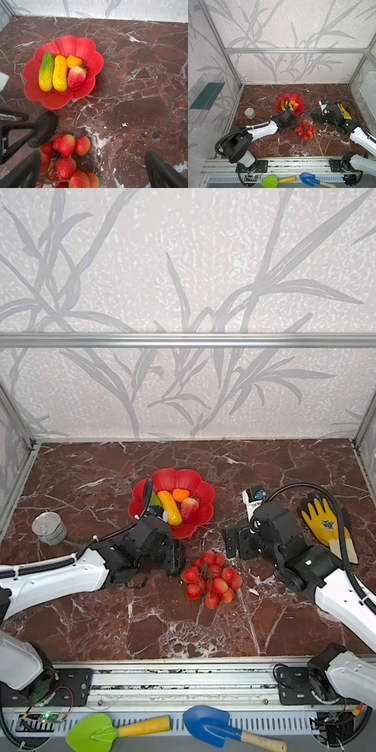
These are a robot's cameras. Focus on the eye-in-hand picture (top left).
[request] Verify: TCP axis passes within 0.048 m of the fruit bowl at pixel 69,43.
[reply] no
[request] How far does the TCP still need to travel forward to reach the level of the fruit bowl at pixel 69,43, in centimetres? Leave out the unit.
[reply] 35.6
